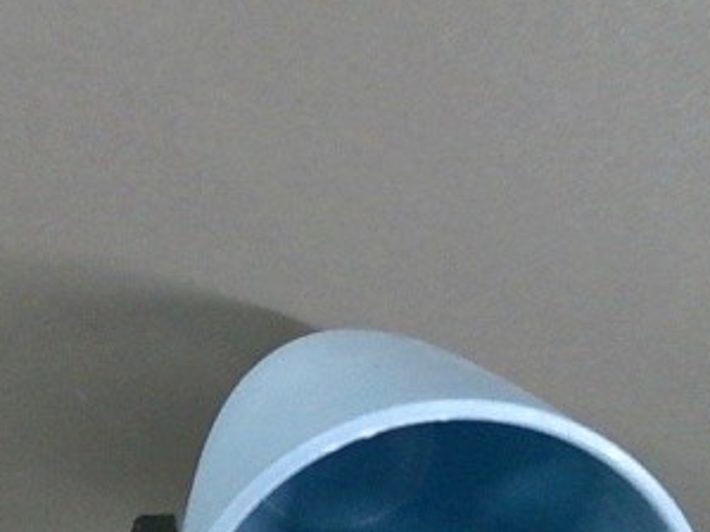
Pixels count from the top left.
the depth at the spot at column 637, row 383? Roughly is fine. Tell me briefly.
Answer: I'd estimate 10 inches.
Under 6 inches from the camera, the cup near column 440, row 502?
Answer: no
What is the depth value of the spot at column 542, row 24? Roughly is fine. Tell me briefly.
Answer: Roughly 9 inches from the viewpoint.
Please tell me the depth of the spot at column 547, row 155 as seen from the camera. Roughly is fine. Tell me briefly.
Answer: It's about 10 inches away.
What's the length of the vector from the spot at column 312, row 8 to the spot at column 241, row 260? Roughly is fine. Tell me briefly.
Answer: Approximately 3 inches.
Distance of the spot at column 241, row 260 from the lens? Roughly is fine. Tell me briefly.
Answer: 9 inches or so.
